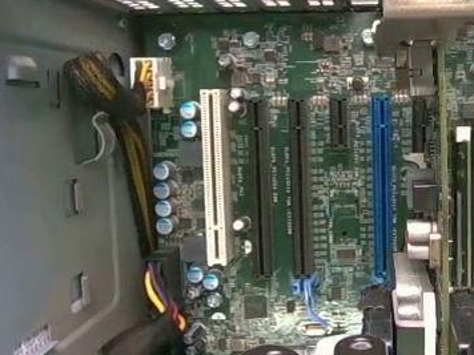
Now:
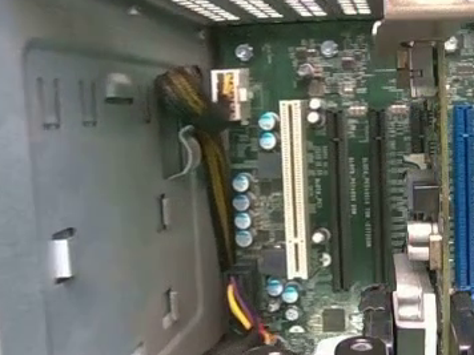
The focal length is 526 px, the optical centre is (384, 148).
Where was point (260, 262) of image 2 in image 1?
[181, 250]
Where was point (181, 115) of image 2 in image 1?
[91, 100]
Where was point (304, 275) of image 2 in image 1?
[223, 262]
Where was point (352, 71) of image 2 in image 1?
[274, 62]
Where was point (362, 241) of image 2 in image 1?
[284, 229]
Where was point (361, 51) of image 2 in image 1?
[283, 42]
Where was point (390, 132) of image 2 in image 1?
[311, 122]
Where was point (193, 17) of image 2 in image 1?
[110, 4]
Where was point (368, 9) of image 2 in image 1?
[286, 2]
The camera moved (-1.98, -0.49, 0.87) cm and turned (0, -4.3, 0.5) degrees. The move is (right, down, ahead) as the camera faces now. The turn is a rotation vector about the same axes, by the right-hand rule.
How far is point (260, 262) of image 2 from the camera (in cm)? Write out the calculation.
In image 1: (181, 250)
Lens distortion: small
Corrected for the turn = (181, 250) rotated by (0, 4.3, -0.5) degrees = (226, 249)
Parallax in x = 226 - 260 = -34 px
Pixels from centre = 226 - 384 = -158 px
Depth = (focal length * move right - pixels from centre * move ahead) / parallax = (526 * (-1.98) - (-158) * 0.87) / (-34) = (-1041.48 - (-137.46)) / (-34) = -904.02 / (-34) = 26.6 cm
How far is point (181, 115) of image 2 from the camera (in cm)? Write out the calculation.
In image 1: (91, 100)
Lens distortion: small
Corrected for the turn = (91, 100) rotated by (0, 4.3, -0.5) degrees = (140, 104)
Parallax in x = 140 - 181 = -41 px
Pixels from centre = 140 - 384 = -244 px
Depth = (focal length * move right - pixels from centre * move ahead) / parallax = (526 * (-1.98) - (-244) * 0.87) / (-41) = (-1041.48 - (-212.28)) / (-41) = -829.2 / (-41) = 20.2 cm
